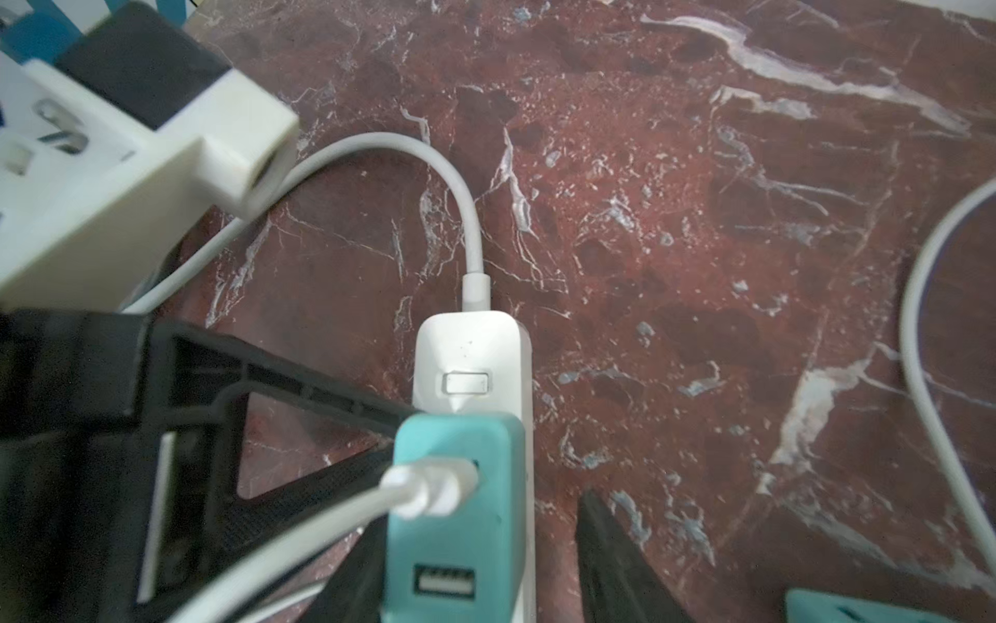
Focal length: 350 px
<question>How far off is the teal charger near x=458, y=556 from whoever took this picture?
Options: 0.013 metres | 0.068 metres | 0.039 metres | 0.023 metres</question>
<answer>0.068 metres</answer>
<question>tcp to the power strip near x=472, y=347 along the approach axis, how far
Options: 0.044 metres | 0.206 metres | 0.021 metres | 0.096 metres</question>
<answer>0.044 metres</answer>
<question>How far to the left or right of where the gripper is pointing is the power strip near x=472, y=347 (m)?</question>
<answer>Left 0.007 metres</answer>
